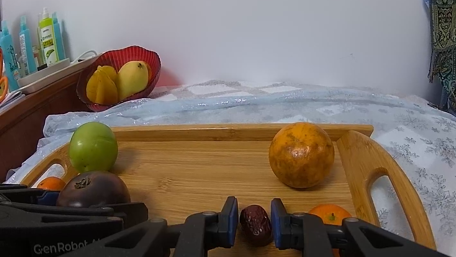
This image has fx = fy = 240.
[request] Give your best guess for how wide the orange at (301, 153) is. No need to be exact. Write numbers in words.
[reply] five centimetres
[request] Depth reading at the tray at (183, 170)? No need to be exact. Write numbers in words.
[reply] twenty-three centimetres
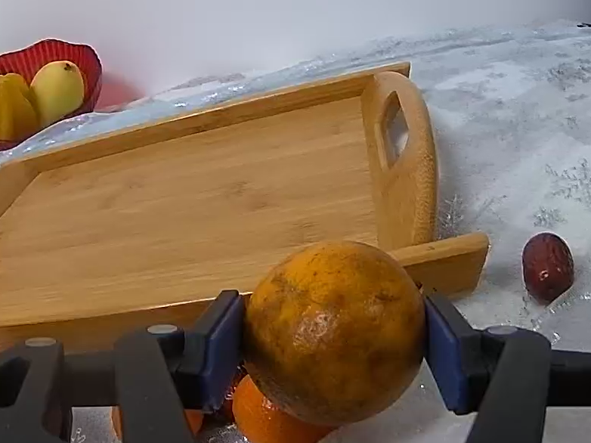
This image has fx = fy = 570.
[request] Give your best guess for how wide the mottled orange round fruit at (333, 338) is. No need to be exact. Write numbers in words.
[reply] four centimetres
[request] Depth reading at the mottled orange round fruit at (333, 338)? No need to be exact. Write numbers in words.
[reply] twelve centimetres
